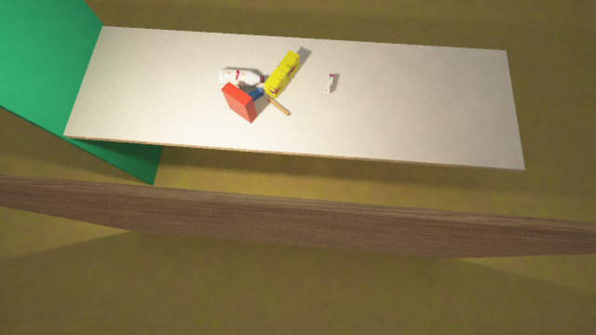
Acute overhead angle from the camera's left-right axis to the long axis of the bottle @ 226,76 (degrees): 5
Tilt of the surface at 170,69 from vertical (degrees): 90
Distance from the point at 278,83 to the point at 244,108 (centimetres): 18.6
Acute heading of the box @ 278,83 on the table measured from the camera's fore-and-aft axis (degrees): 34
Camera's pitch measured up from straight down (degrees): 18
